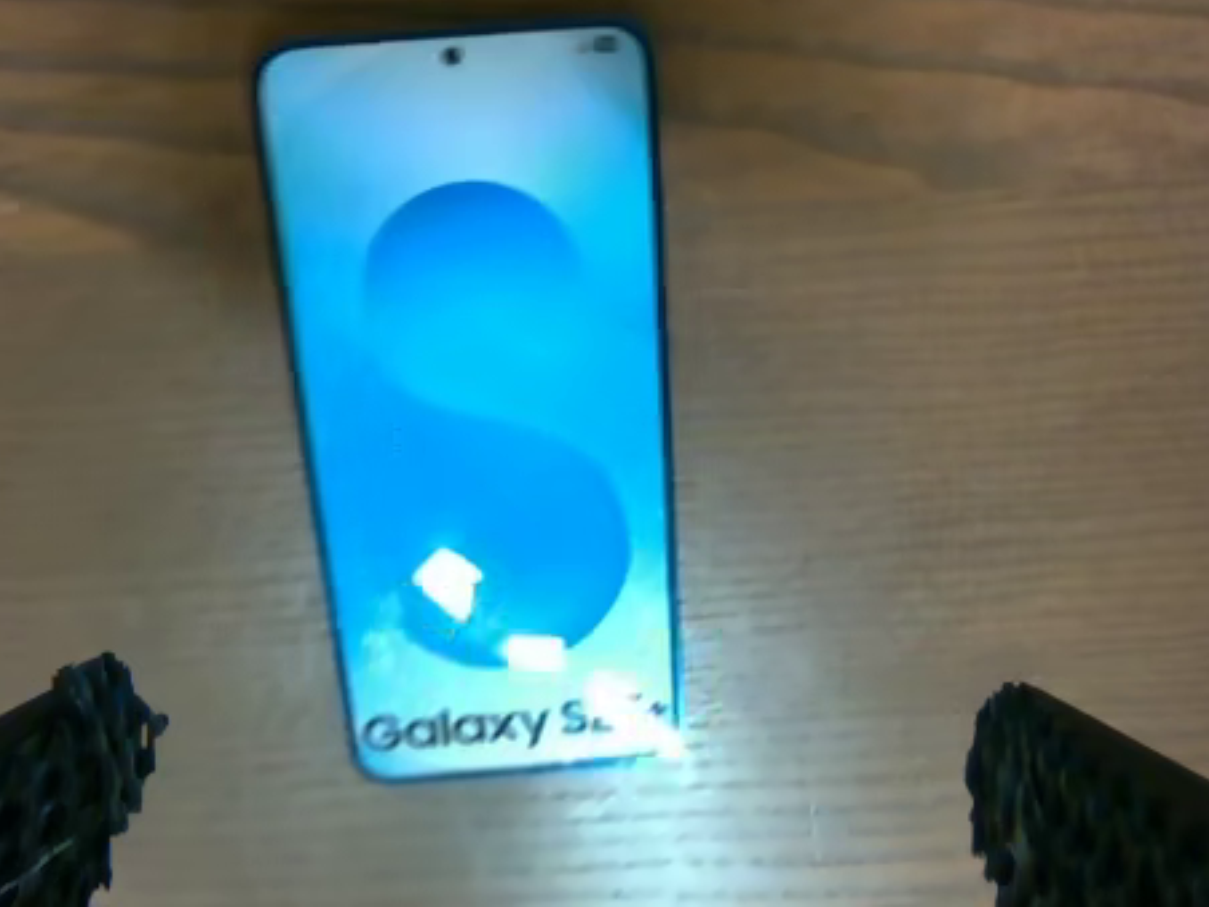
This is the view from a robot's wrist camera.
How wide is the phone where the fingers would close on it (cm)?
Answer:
7.4 cm
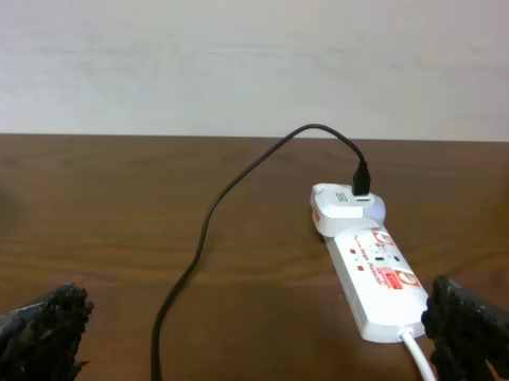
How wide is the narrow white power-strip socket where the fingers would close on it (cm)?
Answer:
6.6 cm
